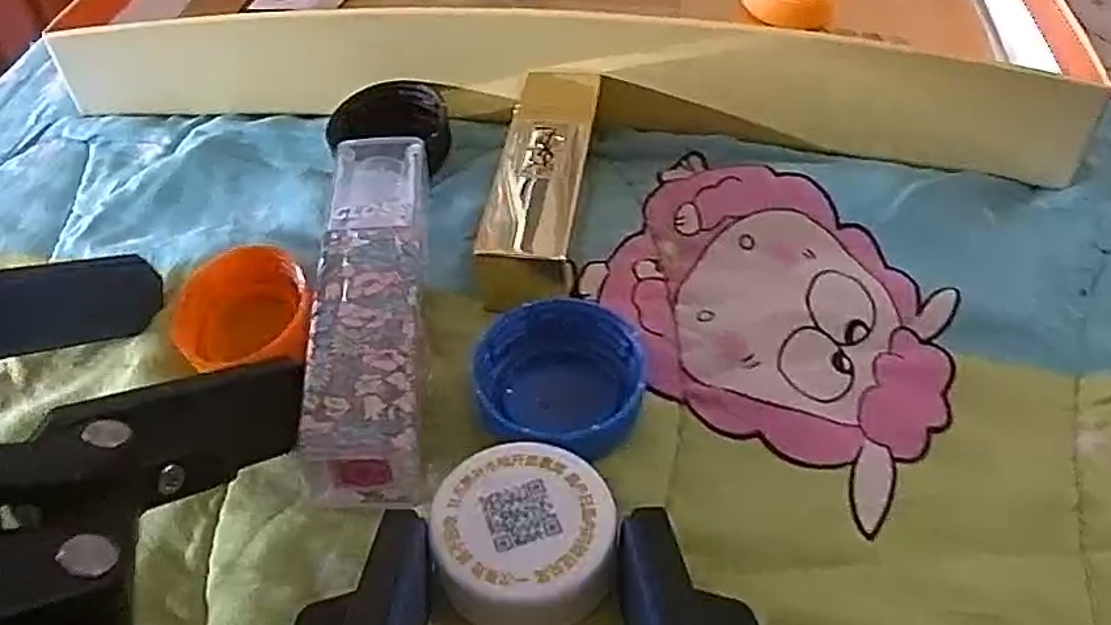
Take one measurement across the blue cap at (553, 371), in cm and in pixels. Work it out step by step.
Real size ≈ 3.1 cm
Endpoints: (475, 352), (644, 394)
Size in the image = sqrt((644 - 475)^2 + (394 - 352)^2) = 174 px
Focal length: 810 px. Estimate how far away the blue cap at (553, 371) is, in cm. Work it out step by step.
Depth = focal length * real size / size in the image = 810 * 3.1 / 174 = 14.4 cm
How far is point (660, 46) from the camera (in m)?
0.176
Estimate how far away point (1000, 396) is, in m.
0.140
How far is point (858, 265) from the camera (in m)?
0.164
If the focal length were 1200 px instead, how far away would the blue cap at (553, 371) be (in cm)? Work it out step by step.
Depth = focal length * real size / size in the image = 1200 * 3.1 / 174 = 21.4 cm
